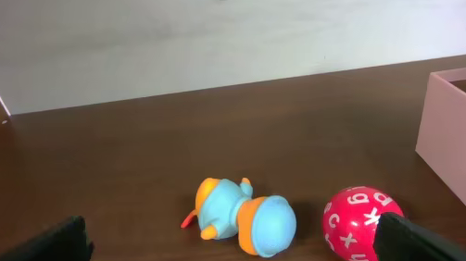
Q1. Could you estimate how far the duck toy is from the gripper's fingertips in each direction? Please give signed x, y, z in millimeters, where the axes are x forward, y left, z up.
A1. (159, -21, -47)

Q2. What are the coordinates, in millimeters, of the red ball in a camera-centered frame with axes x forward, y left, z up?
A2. (232, -93, -66)

